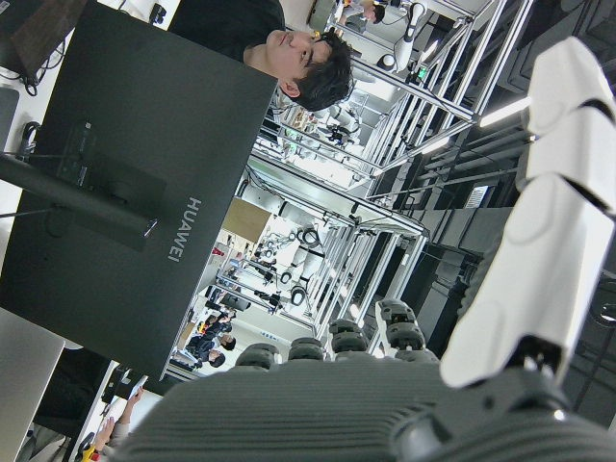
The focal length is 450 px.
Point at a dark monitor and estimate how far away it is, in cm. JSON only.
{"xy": [155, 115], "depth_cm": 67.4}
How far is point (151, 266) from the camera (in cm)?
70.9
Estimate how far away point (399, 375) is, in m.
0.10
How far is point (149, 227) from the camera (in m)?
0.63
